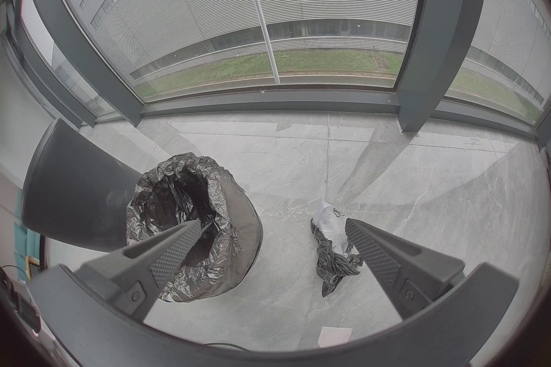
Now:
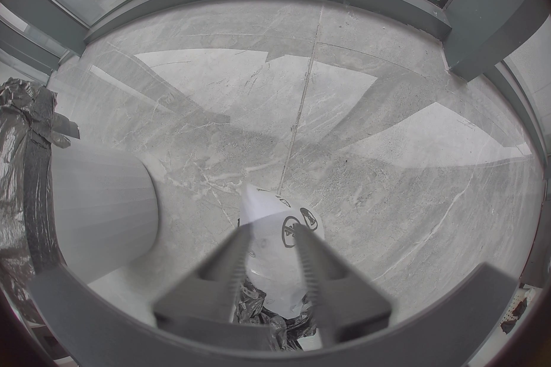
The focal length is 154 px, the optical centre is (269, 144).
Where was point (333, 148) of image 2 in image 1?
[344, 187]
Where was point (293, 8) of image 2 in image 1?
[314, 119]
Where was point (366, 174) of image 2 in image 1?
[361, 195]
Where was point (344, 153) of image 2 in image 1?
[349, 188]
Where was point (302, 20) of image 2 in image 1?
[320, 127]
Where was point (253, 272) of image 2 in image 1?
[326, 231]
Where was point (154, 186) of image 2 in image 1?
[258, 217]
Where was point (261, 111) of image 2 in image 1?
[310, 176]
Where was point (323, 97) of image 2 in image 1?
[336, 166]
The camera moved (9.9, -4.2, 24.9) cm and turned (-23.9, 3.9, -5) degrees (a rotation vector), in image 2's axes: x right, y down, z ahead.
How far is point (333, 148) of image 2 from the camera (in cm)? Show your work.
In image 1: (344, 187)
Lens distortion: too large to triangulate
Depth ~ 17.7 cm
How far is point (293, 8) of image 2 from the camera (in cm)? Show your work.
In image 1: (314, 119)
Lens distortion: too large to triangulate
Depth ~ 22.2 cm
